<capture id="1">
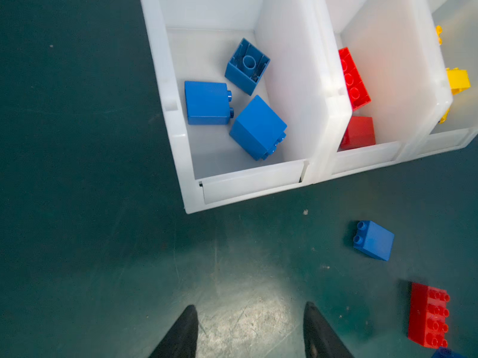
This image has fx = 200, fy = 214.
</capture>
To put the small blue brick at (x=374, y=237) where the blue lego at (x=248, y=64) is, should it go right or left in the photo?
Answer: left
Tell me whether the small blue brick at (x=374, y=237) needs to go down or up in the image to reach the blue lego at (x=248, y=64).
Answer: up
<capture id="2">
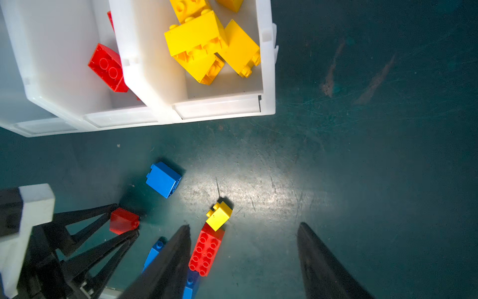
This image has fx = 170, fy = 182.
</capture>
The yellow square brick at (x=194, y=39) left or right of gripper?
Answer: left
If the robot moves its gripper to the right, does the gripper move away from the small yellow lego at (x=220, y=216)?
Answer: yes
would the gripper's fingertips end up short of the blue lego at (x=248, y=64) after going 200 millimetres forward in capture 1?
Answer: no
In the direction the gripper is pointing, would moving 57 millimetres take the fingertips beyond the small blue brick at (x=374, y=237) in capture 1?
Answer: no
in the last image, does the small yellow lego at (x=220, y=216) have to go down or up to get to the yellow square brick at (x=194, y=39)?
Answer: up
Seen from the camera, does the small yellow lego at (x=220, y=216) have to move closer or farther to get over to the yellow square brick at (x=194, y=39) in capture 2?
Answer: closer
